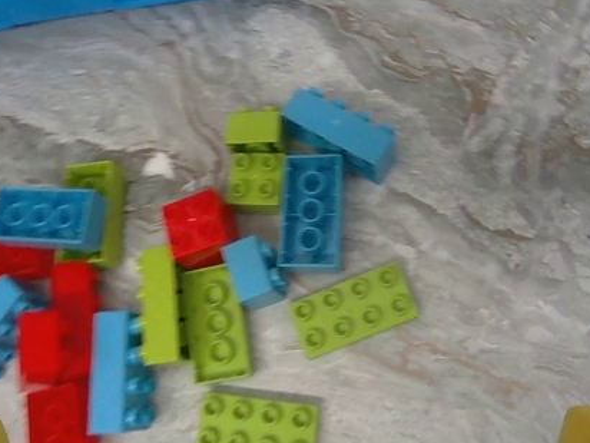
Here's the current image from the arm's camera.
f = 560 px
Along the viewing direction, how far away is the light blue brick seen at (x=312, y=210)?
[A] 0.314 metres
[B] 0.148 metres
A
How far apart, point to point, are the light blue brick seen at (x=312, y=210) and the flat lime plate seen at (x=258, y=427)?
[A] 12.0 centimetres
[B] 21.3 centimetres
A
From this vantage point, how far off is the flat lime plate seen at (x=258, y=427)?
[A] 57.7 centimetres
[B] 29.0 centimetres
B
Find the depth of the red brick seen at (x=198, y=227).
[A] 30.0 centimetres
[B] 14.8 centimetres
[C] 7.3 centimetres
A
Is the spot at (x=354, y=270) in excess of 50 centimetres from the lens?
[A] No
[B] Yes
A
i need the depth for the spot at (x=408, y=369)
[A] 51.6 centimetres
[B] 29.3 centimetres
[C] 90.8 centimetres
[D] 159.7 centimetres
B
